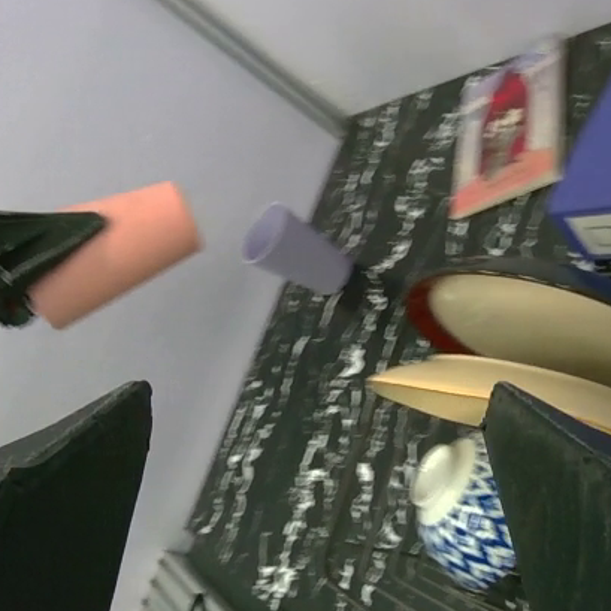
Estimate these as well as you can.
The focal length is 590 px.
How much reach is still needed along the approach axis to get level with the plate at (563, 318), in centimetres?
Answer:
13.9 centimetres
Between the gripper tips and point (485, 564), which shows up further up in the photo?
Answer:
The gripper tips
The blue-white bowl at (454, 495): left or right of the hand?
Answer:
Right
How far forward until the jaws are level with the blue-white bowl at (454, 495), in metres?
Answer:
0.081 metres
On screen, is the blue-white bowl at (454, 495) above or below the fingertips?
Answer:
Below
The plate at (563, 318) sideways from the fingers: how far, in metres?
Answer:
Right by 0.146 metres
